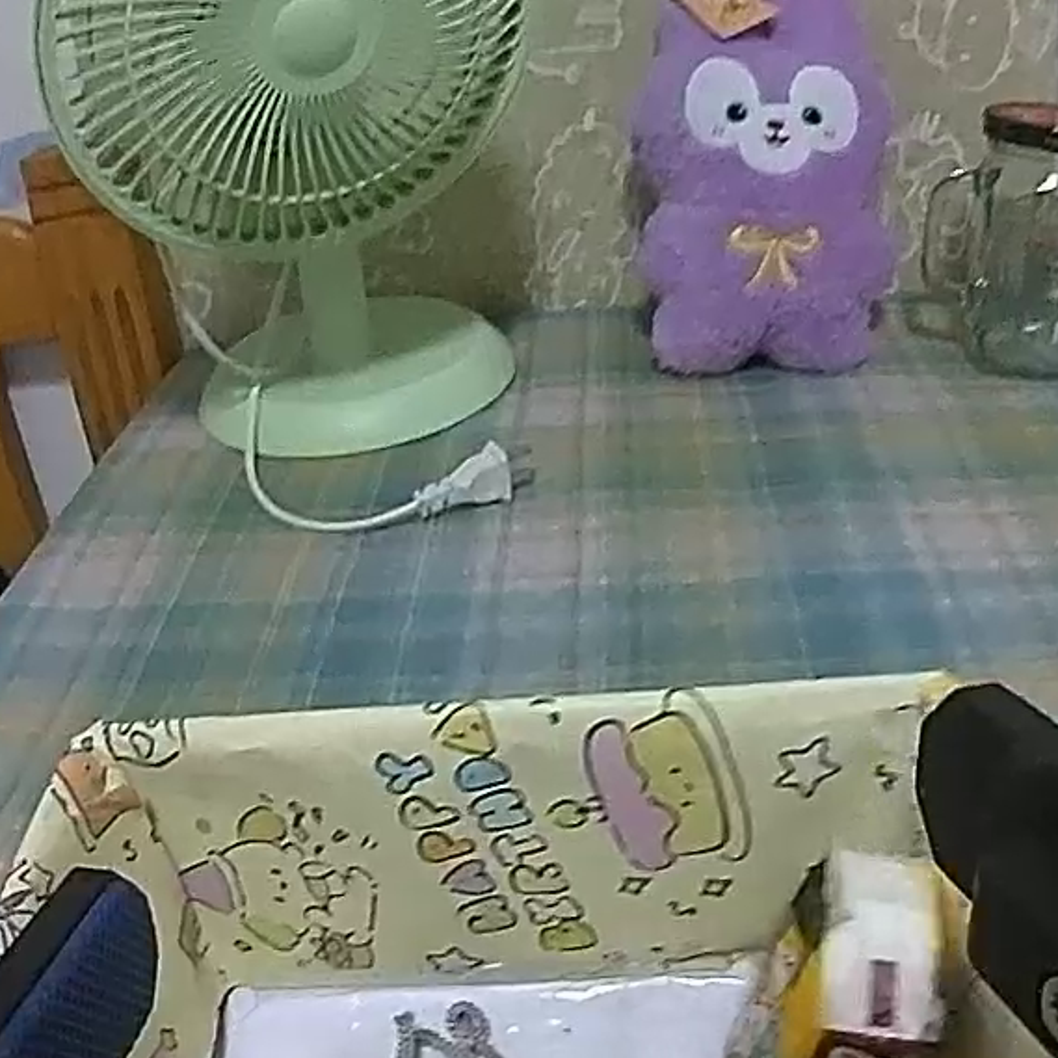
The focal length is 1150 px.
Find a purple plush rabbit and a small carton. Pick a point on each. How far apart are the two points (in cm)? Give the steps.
Purple plush rabbit: pixel (761, 132), depth: about 55.3 cm
Small carton: pixel (843, 1006), depth: about 18.6 cm
Offset in the image plane: about 29.6 cm
Depth offset = 55.3 - 18.6 = 36.7 cm
Distance = sqrt(offset in the image plane^2 + depth offset^2) = sqrt(29.6^2 + 36.7^2) = 47.1 cm
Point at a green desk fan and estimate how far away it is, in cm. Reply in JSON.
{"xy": [276, 25], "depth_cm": 39.8}
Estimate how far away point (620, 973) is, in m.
0.27
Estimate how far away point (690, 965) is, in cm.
27.0
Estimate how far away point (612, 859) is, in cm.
24.9
